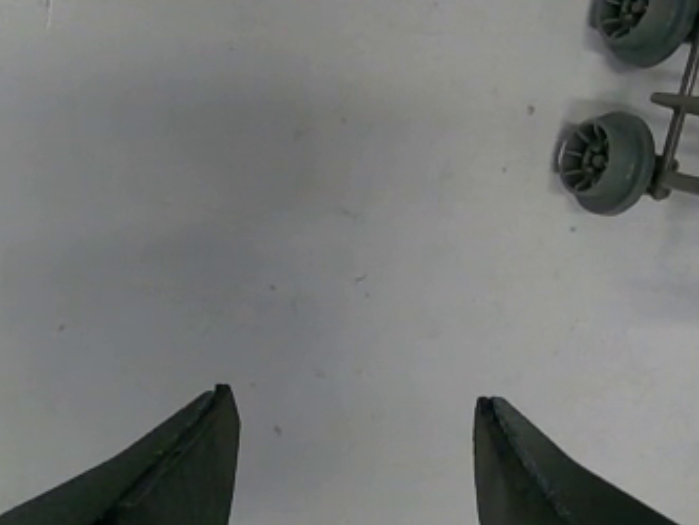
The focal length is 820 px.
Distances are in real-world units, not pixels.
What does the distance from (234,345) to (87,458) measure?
0.057 m

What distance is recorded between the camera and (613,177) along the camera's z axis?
273mm

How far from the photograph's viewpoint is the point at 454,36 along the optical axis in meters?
0.271

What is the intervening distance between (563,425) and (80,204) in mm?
209

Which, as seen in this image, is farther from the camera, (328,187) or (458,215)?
(458,215)

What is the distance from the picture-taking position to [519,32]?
11.06 inches

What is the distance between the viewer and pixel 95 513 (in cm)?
8.9

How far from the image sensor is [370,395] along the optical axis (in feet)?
0.955

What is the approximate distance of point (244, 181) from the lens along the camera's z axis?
0.832 feet

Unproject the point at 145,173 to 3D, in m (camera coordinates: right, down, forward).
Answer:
(-0.058, -0.025, 0.241)

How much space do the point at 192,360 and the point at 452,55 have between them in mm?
130

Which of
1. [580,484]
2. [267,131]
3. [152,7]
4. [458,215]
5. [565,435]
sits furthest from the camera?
[565,435]

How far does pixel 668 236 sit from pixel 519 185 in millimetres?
80

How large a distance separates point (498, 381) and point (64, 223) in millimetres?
168

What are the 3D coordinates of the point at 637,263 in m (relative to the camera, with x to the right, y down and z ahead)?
(0.117, 0.000, 0.329)

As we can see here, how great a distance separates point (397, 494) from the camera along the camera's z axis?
0.307 m

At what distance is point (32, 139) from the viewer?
227 millimetres

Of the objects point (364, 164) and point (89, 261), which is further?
point (364, 164)

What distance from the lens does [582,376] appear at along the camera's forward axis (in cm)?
33.2

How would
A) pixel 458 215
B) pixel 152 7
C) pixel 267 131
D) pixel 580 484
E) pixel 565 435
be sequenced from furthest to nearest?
pixel 565 435 > pixel 458 215 > pixel 267 131 > pixel 152 7 > pixel 580 484

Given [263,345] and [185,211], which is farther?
[263,345]

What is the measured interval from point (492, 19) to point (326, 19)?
60mm

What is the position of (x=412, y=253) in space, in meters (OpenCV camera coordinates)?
(0.022, -0.003, 0.284)
